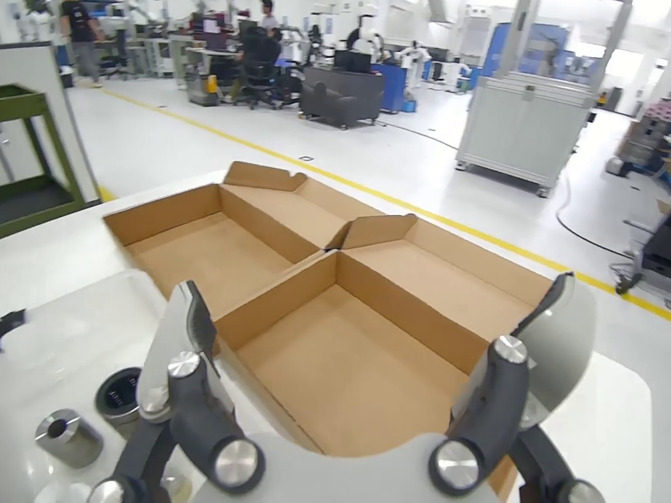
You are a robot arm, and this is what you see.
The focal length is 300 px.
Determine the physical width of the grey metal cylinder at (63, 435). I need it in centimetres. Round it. It's about 4 cm across.
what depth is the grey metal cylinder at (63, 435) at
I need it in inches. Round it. It's about 10 in away.
